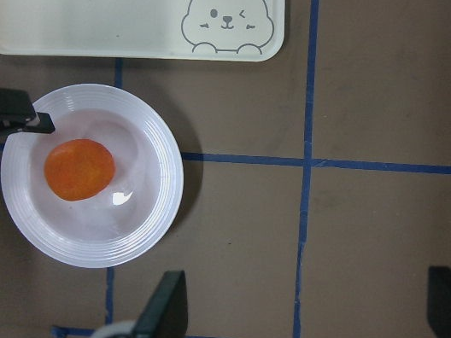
Operator: If I push the round plate at x=101, y=230 from its left side, will it move away from the centre or toward the centre of the photo? Format: JSON
Robot: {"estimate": "toward the centre"}
Operator: If this picture were projected onto a translucent screen, which side would the round plate at x=101, y=230 be on for someone watching from behind it: right or left? Format: JSON
Robot: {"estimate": "right"}
Operator: When the gripper slides sideways to push the orange at x=80, y=166, which side of the gripper trails, right or left, from the camera's view? Format: JSON
Robot: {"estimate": "right"}
